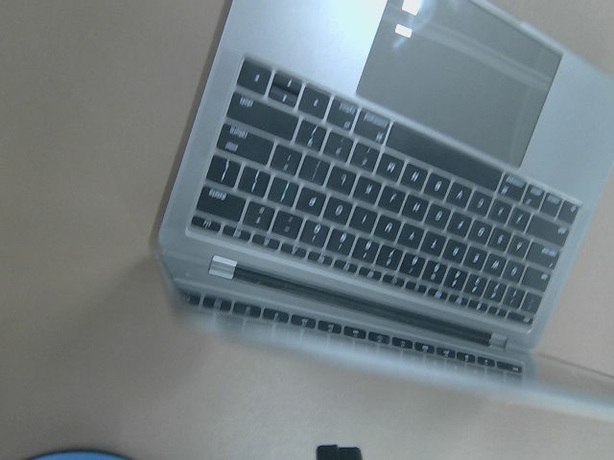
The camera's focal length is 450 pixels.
Depth reading at the surface at (154, 356)? Answer in m. Answer: 0.29 meters
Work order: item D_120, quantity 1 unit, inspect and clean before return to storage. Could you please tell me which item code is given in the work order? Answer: The item code in the work order is D_120.
What's the depth of the surface at (59, 197) in this frame? Answer in m. Answer: 0.25 meters
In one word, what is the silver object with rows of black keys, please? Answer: Laptop
I'm trying to figure out if the surface at (120, 214) or the surface at (569, 141) is closer to the camera. Which? Answer: the surface at (120, 214)
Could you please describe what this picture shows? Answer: An open silver laptop with black keys sits on a plain brownish surface, seen from above at an angle, with part of a blue object at the bottom left edge.
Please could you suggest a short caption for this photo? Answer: Open silver laptop from above
What distance is the keyboard near (383, 230) from the camera at? Answer in m. Answer: 0.31 meters
